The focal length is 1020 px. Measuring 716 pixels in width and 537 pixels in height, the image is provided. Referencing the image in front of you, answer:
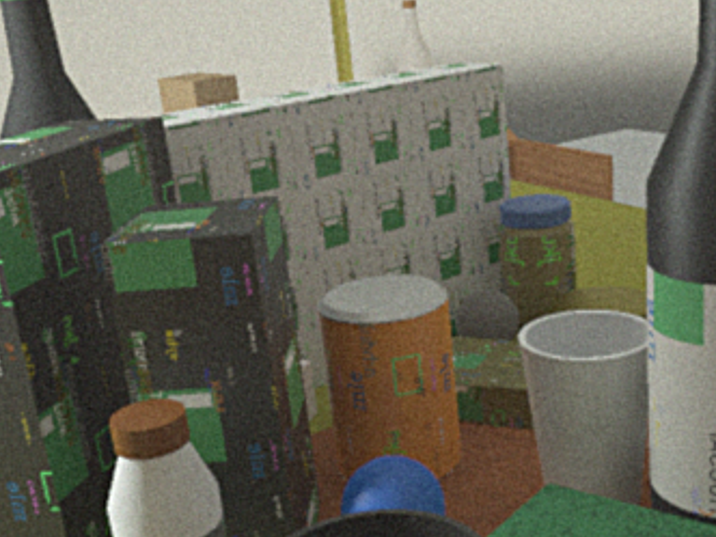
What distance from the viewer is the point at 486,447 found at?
0.62 m

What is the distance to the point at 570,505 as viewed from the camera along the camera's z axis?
47.5 cm

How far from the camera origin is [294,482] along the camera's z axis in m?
0.51

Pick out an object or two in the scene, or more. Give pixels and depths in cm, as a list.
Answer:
- cup [589,400]: 48.8 cm
- box [197,91]: 85.5 cm

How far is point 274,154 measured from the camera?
27.05 inches

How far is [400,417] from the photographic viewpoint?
56.3 centimetres

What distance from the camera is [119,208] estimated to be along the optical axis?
559 mm

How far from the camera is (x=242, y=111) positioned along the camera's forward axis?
2.202 ft
